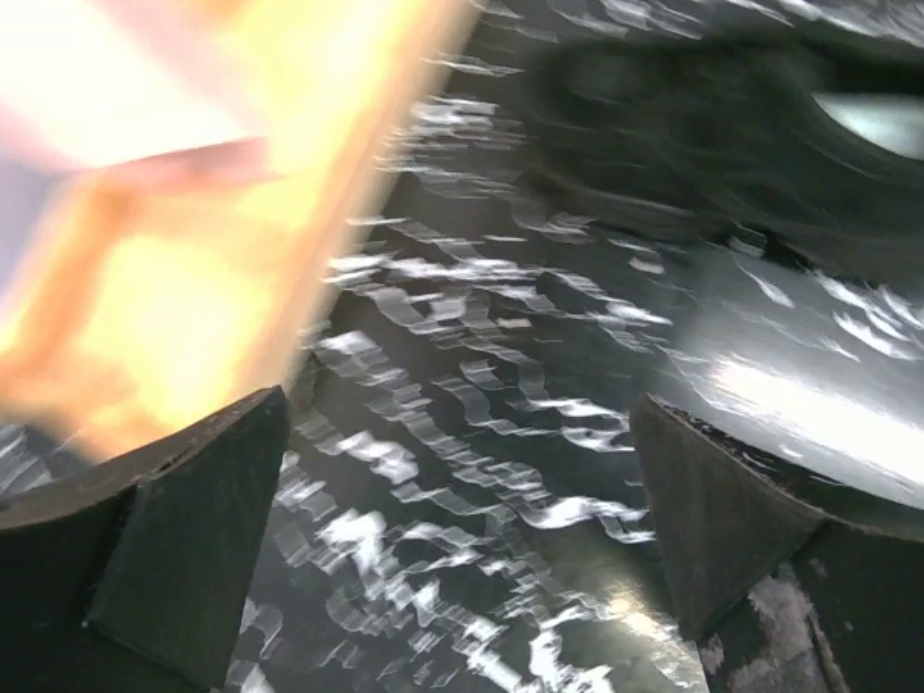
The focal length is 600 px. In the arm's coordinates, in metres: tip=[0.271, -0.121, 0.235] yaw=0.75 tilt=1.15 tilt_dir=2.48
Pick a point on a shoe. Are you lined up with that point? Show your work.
Shoe: pixel (808, 136)
Going straight down, the gripper lands at: (585, 457)
Gap right in the image ≈ 0.118 m
Gap up in the image ≈ 0.136 m
Image right, in the arm's axes = (cos(yaw), sin(yaw)) = (cos(0.75), sin(0.75)) = (0.732, 0.682)
Image up, in the arm's axes = (-sin(yaw), cos(yaw)) = (-0.682, 0.732)
Move = gap right × image right + gap up × image up = 0.118 × (0.732, 0.682) + 0.136 × (-0.682, 0.732) = (-0.006, 0.180) m
Target = tip + move = (0.271, -0.121) + (-0.006, 0.180) = (0.265, 0.059) m
Length of the move = √((-0.006)² + 0.180²) = 0.180 m
Lined up (within 0.02 m)? 0.180 ≥ 0.02, so no
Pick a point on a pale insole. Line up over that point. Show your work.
Pale insole: pixel (917, 128)
Going straight down, the gripper lands at: (585, 457)
Gap right in the image ≈ 0.175 m
Gap up in the image ≈ 0.153 m
Image right, in the arm's axes = (cos(yaw), sin(yaw)) = (cos(0.75), sin(0.75)) = (0.732, 0.682)
Image up, in the arm's axes = (-sin(yaw), cos(yaw)) = (-0.682, 0.732)
Move = gap right × image right + gap up × image up = 0.175 × (0.732, 0.682) + 0.153 × (-0.682, 0.732) = (0.024, 0.231) m
Target = tip + move = (0.271, -0.121) + (0.024, 0.231) = (0.295, 0.110) m
Length of the move = √(0.024² + 0.231²) = 0.232 m
Lined up before moving (within 0.02 m)? 0.232 ≥ 0.02, so no
